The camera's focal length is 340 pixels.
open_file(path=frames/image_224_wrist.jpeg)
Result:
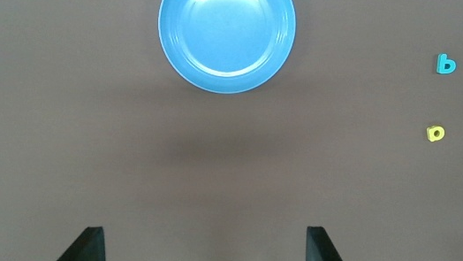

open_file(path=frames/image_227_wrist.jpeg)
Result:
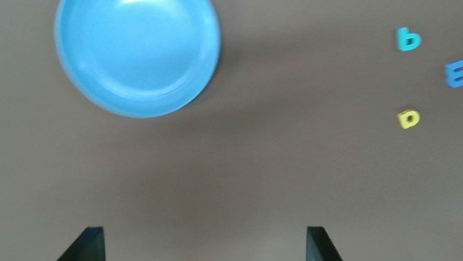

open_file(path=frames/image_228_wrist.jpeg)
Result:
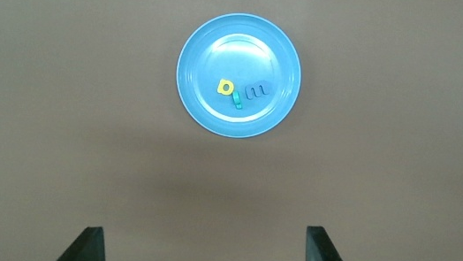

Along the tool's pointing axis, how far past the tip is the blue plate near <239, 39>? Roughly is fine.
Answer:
Approximately 406 millimetres
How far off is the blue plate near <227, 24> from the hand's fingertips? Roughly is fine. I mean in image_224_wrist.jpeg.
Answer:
Approximately 390 millimetres
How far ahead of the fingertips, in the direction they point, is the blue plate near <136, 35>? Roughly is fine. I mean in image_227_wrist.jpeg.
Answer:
Approximately 282 millimetres
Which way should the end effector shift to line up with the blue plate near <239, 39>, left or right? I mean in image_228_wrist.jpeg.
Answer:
Right
